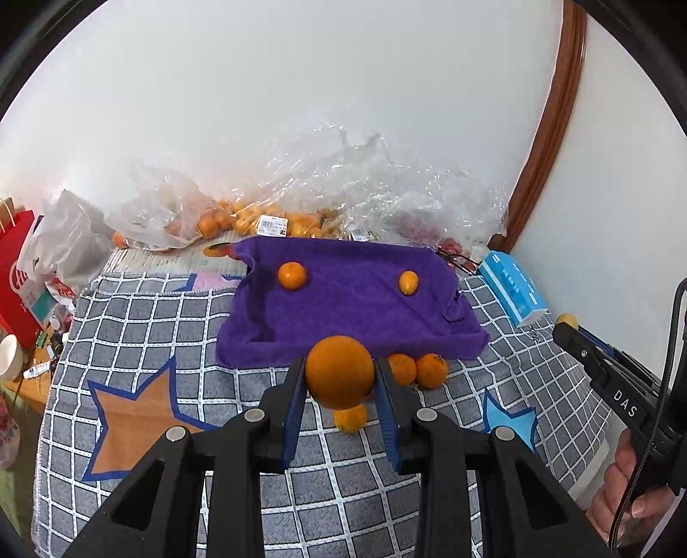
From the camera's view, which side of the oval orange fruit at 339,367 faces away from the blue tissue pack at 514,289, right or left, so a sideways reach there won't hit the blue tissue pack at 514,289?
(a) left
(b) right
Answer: a
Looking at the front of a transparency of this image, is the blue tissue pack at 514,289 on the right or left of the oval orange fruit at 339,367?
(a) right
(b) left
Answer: a
